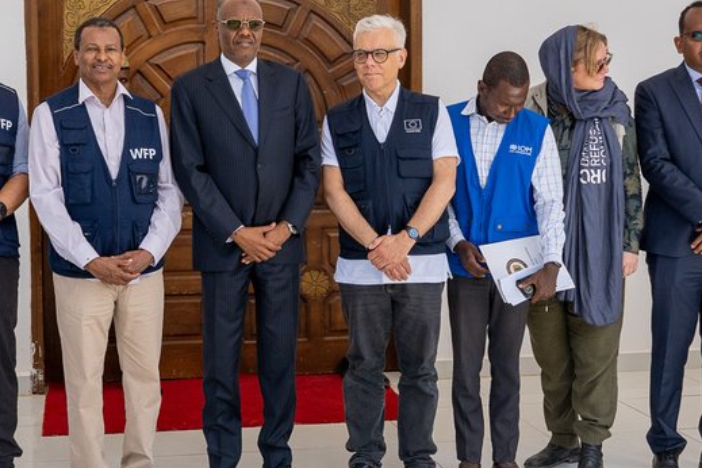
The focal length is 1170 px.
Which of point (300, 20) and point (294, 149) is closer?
point (294, 149)

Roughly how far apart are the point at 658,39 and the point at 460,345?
2.77 m

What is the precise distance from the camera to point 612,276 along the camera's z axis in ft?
13.7

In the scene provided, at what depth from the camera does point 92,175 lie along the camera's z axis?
3817mm

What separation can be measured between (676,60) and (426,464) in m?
3.04

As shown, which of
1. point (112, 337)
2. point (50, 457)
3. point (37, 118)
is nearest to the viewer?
point (37, 118)

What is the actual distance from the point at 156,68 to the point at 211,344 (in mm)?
2185

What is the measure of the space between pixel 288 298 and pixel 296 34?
2.27m

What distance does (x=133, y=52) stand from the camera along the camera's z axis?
18.8 ft

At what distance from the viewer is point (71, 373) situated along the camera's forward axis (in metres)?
3.95

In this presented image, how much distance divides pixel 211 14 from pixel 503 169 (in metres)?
2.33

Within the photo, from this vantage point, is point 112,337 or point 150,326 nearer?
point 150,326

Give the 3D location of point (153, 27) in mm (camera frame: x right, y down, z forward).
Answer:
(-980, -1023, 5740)

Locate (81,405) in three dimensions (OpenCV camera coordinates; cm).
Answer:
(-92, 58, 395)

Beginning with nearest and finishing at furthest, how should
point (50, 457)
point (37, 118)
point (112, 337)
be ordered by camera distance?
point (37, 118) → point (50, 457) → point (112, 337)

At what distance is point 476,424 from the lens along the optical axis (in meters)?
4.14

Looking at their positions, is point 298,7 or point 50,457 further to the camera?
point 298,7

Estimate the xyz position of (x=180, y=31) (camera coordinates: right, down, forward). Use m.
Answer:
(-0.85, -1.01, 5.78)

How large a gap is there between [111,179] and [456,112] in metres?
1.23

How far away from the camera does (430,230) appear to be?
3.97 m

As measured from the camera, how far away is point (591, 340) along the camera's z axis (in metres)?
4.28

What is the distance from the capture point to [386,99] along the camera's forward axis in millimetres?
3983

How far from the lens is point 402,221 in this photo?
3965 mm
